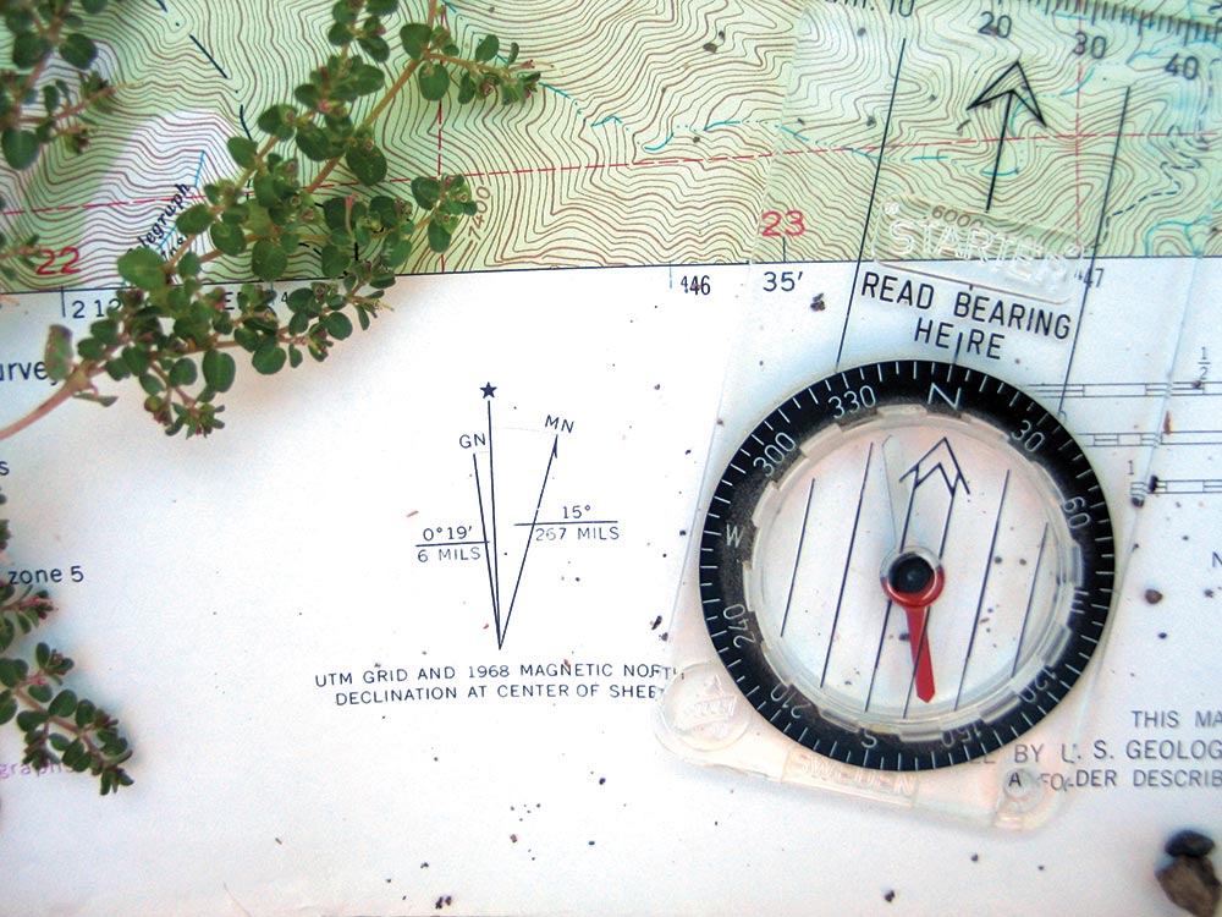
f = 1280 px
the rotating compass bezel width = 4.2 centimeters
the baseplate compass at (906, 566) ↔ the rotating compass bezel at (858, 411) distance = 1.6 centimeters
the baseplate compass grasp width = 4.2 centimeters
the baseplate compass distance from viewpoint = 12.7 centimeters
